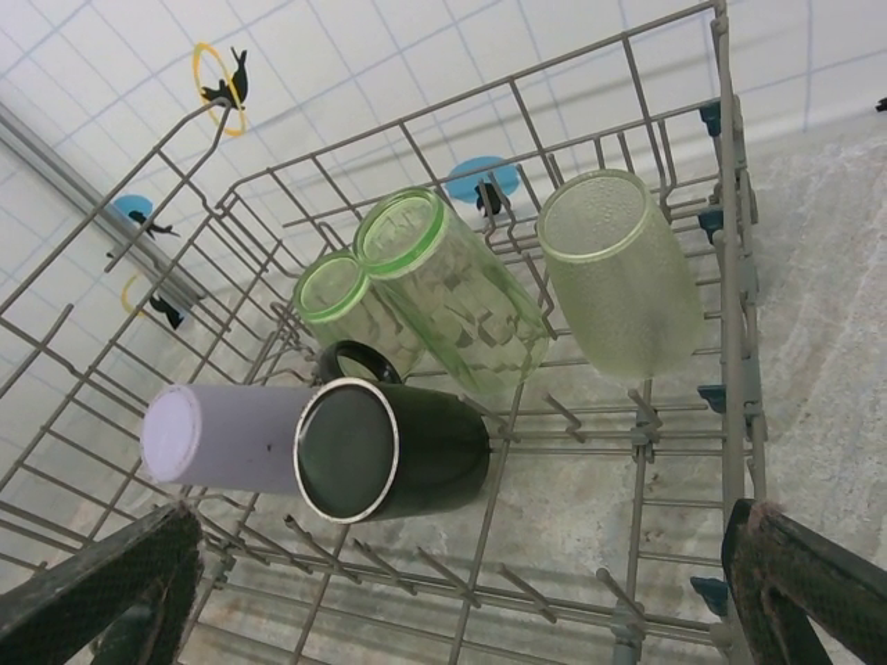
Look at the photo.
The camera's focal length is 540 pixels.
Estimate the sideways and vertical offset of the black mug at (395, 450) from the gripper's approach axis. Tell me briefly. You'd move 31 millimeters left and 103 millimeters down.
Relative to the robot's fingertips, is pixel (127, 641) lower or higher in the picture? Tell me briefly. In the picture, pixel (127, 641) appears lower than the robot's fingertips.
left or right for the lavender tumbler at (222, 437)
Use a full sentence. Relative to the end effector, the lavender tumbler at (222, 437) falls on the left.
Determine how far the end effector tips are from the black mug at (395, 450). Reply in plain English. Straight-line range from the fingertips to the black mug at (395, 450): 188 millimeters.
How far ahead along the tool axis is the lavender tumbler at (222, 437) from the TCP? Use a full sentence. Along the gripper's pointing direction, the lavender tumbler at (222, 437) lies ahead of the fingertips by 199 millimeters.
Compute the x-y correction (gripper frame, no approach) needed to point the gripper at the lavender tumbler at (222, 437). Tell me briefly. Move the gripper 144 millimeters left and 130 millimeters down.
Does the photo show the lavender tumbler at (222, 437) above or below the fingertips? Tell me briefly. The lavender tumbler at (222, 437) appears above the fingertips in the photo.
